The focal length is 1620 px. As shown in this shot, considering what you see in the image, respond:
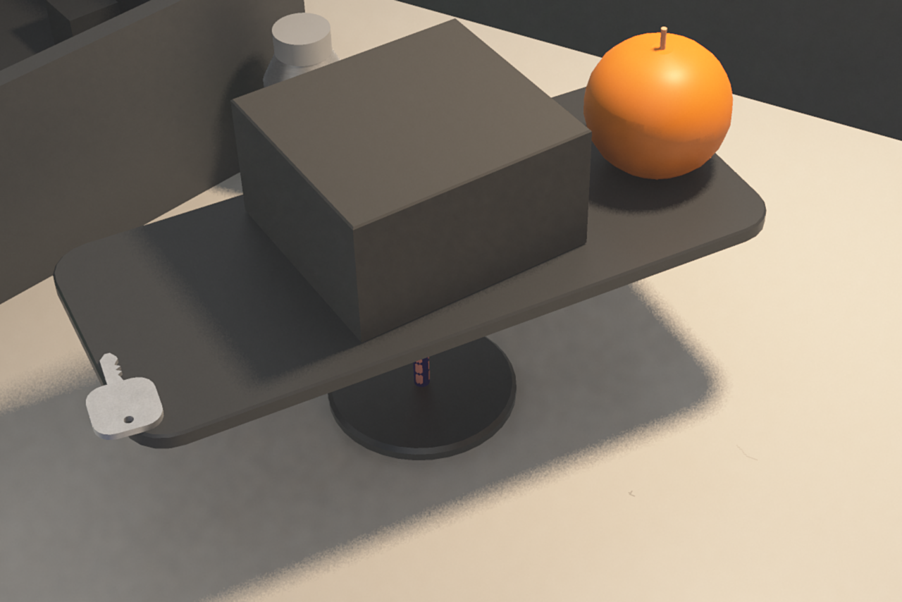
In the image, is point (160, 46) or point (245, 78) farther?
point (245, 78)

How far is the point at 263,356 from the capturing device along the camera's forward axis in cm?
65.4

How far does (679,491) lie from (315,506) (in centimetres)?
16.3

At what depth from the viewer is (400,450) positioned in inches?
29.03

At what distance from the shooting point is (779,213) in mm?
868

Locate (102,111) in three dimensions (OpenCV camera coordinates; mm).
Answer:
(-174, -95, 812)

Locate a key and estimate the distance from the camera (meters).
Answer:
(122,404), 0.631 meters

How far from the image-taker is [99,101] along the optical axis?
0.81m

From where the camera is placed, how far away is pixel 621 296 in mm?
822

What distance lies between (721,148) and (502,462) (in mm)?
267

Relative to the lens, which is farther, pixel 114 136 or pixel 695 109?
pixel 114 136

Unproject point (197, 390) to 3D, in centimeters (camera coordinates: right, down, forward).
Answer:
(-10.0, 3.5, 64.0)

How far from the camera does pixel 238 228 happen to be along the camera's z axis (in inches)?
28.12

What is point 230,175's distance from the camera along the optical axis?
0.90 metres

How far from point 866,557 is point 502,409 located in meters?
0.17

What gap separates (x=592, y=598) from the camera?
682 mm

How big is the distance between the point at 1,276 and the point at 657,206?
334 millimetres
